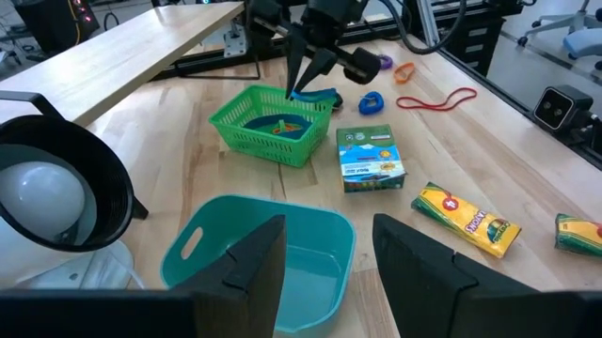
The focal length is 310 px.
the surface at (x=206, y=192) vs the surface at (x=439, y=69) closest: The surface at (x=206, y=192)
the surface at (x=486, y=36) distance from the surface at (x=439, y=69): 30.5 cm
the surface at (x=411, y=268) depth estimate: 7.7 cm
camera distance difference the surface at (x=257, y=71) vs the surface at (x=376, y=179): 31.6 cm
